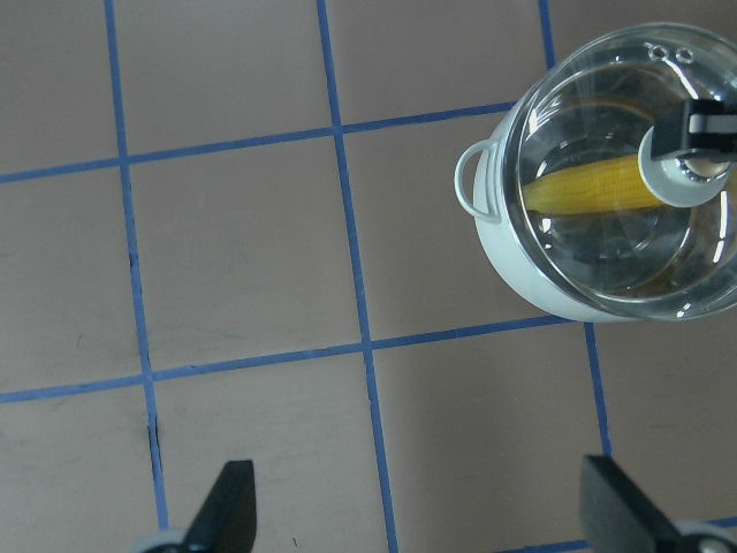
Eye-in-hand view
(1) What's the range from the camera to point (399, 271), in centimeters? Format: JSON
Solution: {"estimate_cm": 57.8}
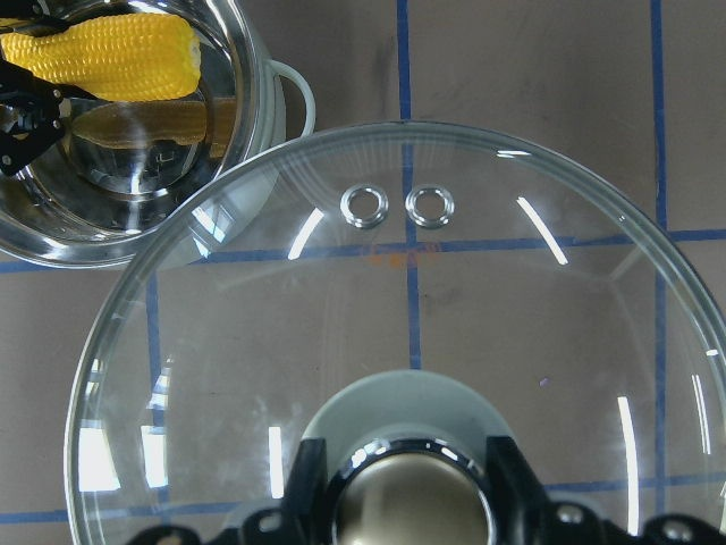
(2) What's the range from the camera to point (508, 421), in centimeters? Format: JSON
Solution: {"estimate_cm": 49.1}
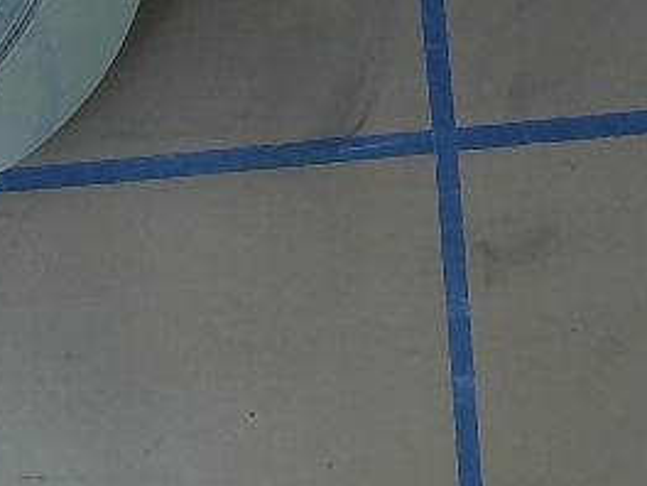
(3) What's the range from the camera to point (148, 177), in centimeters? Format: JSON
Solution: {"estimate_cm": 48.2}
